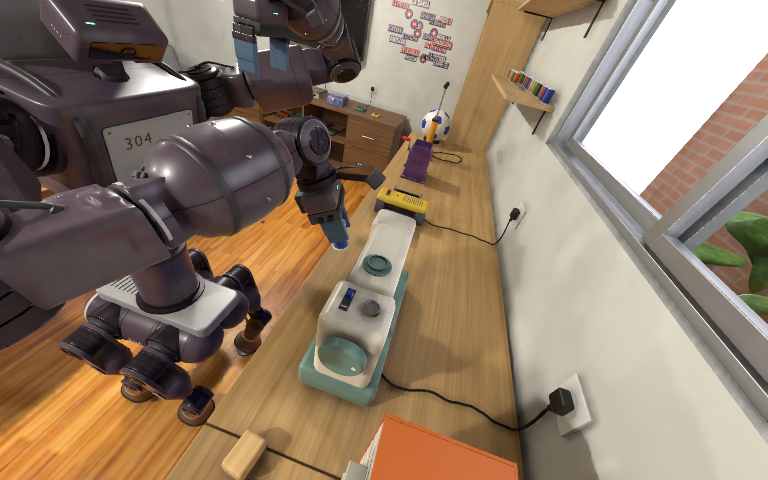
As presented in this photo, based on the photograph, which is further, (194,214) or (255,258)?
(255,258)

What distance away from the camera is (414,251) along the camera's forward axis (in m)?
1.036

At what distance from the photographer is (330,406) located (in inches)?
22.69

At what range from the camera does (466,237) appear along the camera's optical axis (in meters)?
1.185

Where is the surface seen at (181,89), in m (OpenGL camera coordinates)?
(-0.450, 0.334, -0.605)

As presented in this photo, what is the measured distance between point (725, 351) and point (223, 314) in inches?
46.15

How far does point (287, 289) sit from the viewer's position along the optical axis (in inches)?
70.95

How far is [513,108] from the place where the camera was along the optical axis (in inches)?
71.64

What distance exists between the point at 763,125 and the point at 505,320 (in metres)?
0.654

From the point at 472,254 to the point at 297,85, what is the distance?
0.843 m

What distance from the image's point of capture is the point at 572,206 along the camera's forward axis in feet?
2.395

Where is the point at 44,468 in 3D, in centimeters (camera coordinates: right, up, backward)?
(-122.7, -82.6, -98.5)

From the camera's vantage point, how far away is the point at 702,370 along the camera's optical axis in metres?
0.331

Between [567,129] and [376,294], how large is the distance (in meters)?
0.999

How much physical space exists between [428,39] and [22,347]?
137.65 inches

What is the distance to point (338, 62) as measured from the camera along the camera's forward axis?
0.739 meters

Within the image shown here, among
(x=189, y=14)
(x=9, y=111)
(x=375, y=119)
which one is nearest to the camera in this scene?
(x=9, y=111)

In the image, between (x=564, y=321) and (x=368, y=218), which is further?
(x=368, y=218)

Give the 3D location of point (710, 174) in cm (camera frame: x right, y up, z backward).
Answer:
(51.3, 10.3, -42.8)

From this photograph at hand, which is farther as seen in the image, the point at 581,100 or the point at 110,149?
the point at 581,100

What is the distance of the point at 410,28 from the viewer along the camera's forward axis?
103.38 inches

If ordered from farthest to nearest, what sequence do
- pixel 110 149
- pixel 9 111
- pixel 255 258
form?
pixel 255 258 > pixel 110 149 > pixel 9 111

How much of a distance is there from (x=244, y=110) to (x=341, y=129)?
1.063m
